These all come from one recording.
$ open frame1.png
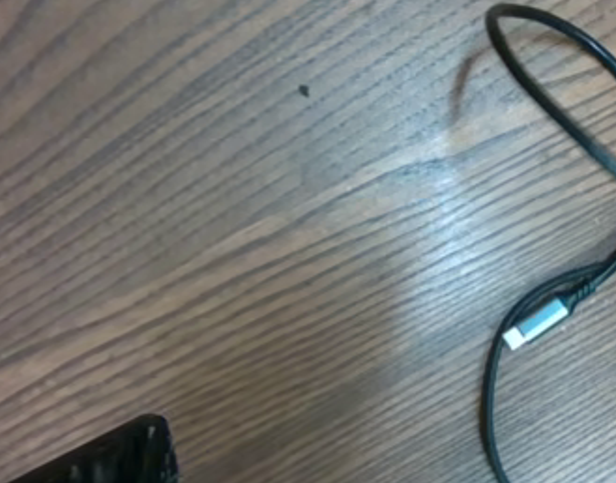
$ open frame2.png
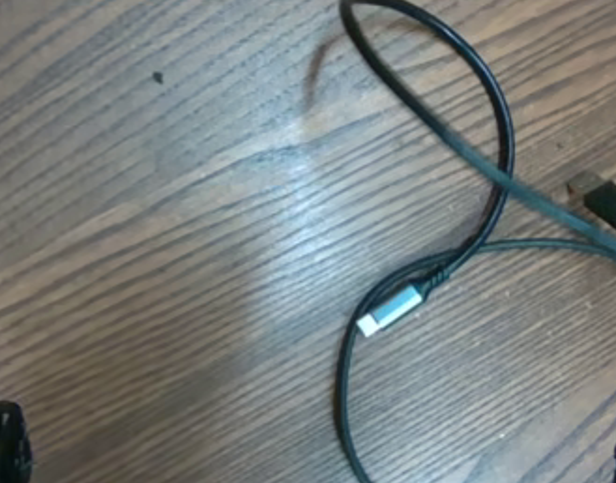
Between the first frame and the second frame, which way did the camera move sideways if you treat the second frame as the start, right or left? Left
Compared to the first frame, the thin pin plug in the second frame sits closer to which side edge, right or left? Left
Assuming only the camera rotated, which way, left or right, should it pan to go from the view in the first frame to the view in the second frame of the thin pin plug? Right
